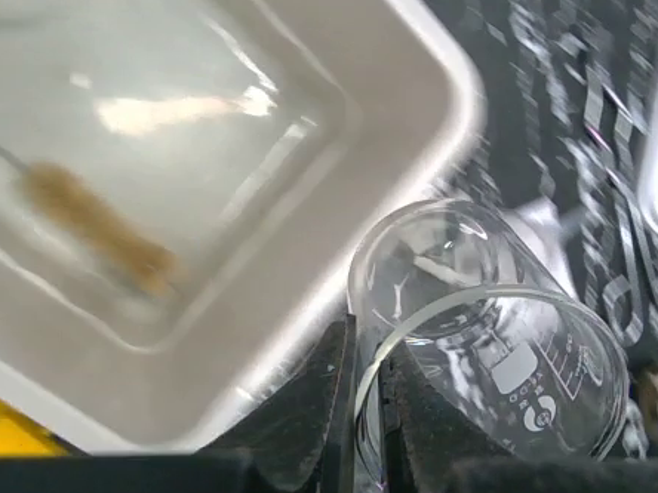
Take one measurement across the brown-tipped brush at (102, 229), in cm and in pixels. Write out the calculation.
True span ≈ 9.5 cm
Edge pixels: (26, 168), (170, 283)
Span in pixels = √((170 − 26)² + (283 − 168)²) = 184 px
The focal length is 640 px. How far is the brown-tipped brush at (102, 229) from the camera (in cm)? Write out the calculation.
Depth = focal length × true span / span in pixels = 640 × 9.5 / 184 = 33.0 cm
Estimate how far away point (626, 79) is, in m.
0.471
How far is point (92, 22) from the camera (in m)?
0.336
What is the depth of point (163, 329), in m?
0.354
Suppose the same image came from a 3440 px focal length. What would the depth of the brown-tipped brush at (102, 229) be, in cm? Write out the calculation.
Depth = focal length × true span / span in pixels = 3440 × 9.5 / 184 = 177.6 cm
